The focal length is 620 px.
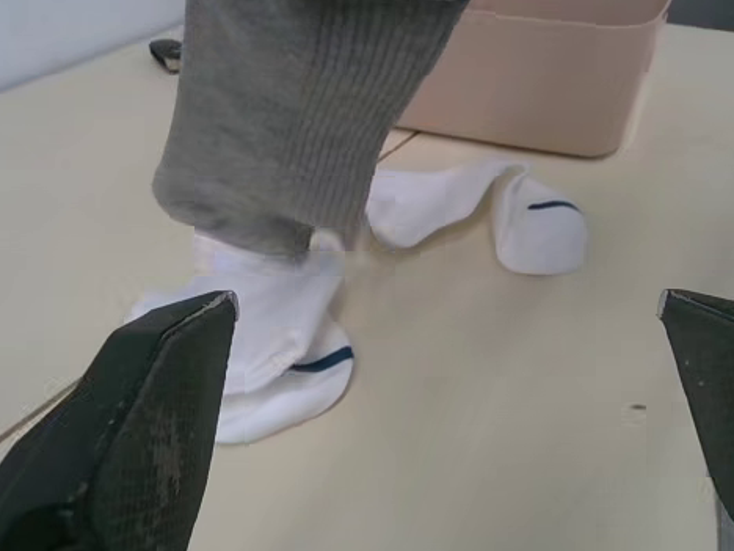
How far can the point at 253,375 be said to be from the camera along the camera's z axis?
0.27m

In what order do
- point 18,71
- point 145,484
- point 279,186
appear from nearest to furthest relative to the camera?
point 145,484, point 279,186, point 18,71

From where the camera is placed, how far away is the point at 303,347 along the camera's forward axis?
284 millimetres

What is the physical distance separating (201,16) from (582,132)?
0.29m

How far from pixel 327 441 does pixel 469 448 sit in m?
0.06

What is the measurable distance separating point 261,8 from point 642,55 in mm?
293

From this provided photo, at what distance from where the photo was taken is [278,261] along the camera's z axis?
312 mm

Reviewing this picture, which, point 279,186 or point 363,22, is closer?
point 363,22

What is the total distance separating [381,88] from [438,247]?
0.17 meters

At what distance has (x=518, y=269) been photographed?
33.2 cm

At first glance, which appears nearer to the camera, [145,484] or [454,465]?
[145,484]

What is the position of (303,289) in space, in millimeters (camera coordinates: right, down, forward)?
(-31, 6, 302)

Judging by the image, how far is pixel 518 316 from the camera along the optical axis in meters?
0.31

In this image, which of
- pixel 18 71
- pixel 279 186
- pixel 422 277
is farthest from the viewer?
pixel 18 71

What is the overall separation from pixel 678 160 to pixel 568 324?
0.19m

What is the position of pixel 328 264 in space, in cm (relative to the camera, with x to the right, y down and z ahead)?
(-1.9, -0.6, 31.6)

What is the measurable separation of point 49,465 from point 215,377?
0.03 m

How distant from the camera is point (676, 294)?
98 millimetres

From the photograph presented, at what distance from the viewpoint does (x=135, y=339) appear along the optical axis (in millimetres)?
75

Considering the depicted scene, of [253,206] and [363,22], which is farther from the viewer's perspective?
[253,206]

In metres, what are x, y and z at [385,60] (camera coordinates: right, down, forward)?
(0.005, -0.064, 0.182)

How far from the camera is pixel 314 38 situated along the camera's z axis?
178mm

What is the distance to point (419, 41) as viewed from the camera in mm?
177
